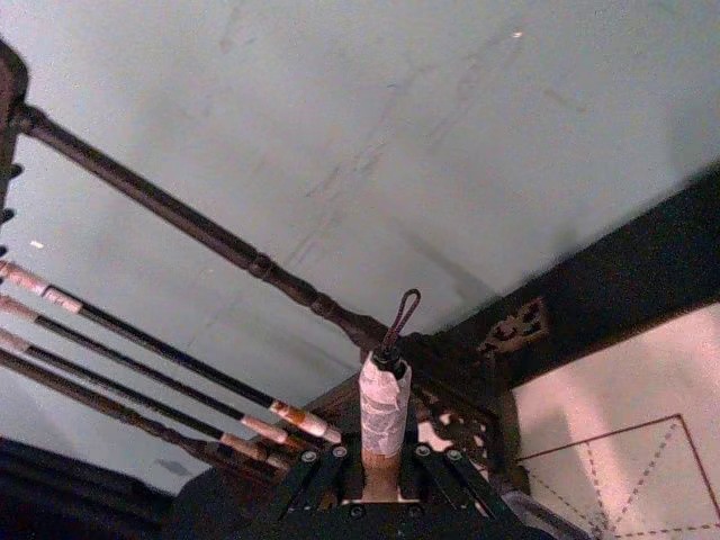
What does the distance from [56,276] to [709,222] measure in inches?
22.69

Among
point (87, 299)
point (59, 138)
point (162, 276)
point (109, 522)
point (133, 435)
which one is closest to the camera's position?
point (59, 138)

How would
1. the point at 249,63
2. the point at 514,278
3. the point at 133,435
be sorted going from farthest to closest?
the point at 133,435 → the point at 514,278 → the point at 249,63

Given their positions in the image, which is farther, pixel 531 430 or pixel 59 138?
pixel 531 430

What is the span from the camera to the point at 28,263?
1.517ft

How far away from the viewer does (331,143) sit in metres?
0.315

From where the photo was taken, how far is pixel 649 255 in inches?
11.35

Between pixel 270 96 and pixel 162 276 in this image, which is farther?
pixel 162 276

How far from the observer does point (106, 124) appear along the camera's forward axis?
12.93 inches

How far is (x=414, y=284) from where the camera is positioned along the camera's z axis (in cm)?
40.4

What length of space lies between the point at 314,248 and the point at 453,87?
178 mm

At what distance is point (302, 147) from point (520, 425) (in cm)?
24.6

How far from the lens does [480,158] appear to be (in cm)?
30.6

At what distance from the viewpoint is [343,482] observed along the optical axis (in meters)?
0.143

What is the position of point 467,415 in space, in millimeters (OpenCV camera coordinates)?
(69, 91, 276)

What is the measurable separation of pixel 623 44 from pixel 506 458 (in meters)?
0.250

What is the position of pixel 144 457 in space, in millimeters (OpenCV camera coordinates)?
(-404, 355, 834)

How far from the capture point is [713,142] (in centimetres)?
27.6

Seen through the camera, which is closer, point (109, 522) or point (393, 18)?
point (393, 18)

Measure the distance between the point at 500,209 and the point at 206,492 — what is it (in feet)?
2.328

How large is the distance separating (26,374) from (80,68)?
0.244 meters

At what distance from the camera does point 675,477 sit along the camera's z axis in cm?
20.8

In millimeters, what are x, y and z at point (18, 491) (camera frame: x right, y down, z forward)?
(-650, 424, 844)
